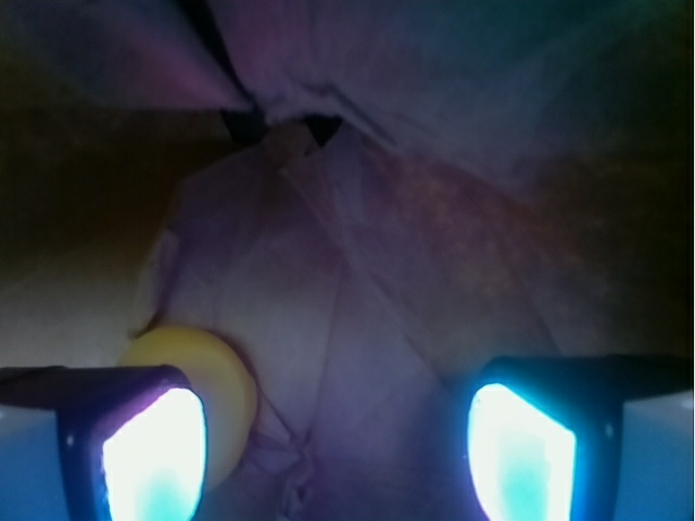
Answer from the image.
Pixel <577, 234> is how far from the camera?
3.6 inches
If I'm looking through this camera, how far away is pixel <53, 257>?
3.4 inches
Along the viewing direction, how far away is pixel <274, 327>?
3.7 inches
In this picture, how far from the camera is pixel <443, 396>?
3.7 inches
